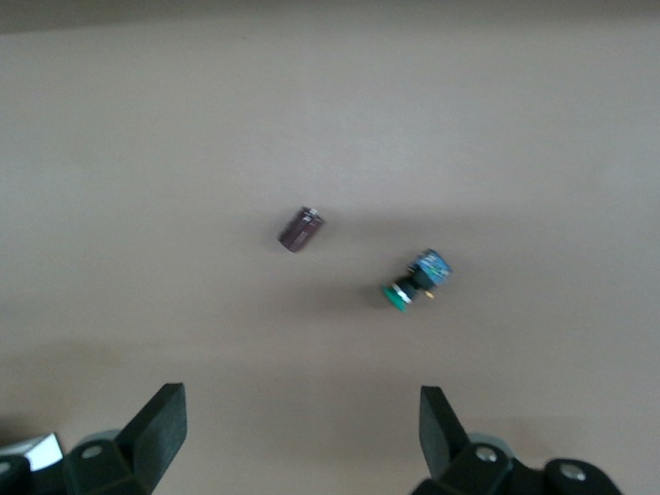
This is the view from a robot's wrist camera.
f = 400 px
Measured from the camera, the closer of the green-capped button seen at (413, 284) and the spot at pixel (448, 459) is the spot at pixel (448, 459).
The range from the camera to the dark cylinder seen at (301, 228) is 18.5 inches.
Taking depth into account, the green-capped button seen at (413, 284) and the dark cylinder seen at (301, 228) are 5.8 inches apart.
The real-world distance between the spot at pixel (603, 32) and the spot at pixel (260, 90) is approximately 15.4 inches.
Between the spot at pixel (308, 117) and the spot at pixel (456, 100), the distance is 6.8 inches.
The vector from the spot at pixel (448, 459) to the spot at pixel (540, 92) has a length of 18.2 inches.
